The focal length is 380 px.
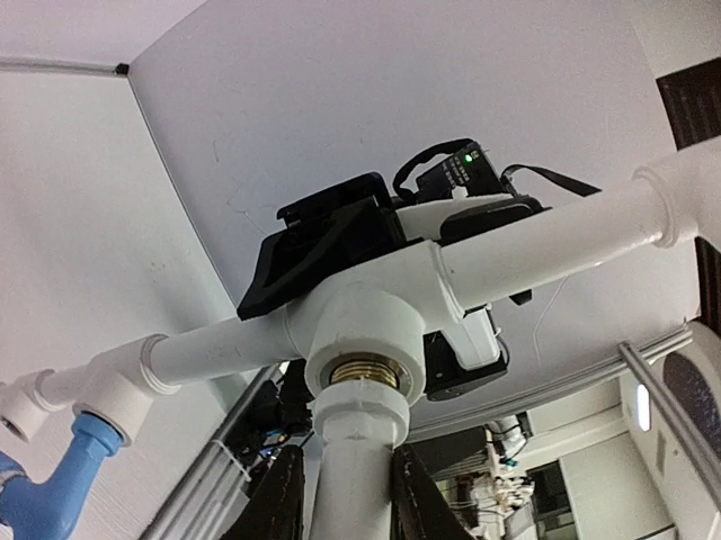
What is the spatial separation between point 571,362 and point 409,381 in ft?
2.52

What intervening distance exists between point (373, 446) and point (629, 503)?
214.08 inches

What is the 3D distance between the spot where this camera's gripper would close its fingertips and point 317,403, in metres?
0.02

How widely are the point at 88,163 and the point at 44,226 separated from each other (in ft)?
0.52

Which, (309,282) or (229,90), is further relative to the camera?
(229,90)

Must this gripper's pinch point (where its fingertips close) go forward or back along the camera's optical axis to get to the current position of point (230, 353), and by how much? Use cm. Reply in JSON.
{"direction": "forward", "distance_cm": 6.3}

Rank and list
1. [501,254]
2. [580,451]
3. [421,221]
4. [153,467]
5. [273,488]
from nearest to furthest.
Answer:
1. [273,488]
2. [501,254]
3. [421,221]
4. [153,467]
5. [580,451]

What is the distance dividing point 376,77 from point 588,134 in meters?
0.39

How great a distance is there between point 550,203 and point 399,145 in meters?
0.29

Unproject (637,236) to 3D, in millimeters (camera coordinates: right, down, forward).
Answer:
(119, -11, 129)

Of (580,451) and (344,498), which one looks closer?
(344,498)

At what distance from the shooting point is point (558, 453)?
14.679ft

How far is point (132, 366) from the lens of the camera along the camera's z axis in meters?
0.17

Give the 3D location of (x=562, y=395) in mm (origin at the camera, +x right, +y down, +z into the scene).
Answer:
(462, 289, 718)

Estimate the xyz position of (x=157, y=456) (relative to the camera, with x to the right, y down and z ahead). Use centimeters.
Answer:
(-28.3, 28.2, 46.3)

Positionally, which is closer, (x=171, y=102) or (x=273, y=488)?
(x=273, y=488)

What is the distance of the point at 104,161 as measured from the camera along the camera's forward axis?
56.3 cm

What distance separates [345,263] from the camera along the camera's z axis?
15.9cm

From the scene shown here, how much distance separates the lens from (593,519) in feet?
10.93

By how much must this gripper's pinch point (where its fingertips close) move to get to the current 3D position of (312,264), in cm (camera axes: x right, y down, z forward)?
(-1.5, -5.1, 5.6)

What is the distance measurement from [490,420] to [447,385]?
0.36 m

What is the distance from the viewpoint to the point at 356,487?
7.4 centimetres

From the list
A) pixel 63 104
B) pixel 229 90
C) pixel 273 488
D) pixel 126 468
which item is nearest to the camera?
pixel 273 488

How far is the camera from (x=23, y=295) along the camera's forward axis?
0.36 m

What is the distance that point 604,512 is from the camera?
130.05 inches

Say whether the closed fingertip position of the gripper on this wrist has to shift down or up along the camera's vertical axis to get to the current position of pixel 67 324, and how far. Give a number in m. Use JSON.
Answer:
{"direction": "down", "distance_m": 0.031}

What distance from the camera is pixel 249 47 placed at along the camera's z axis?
64.1 cm
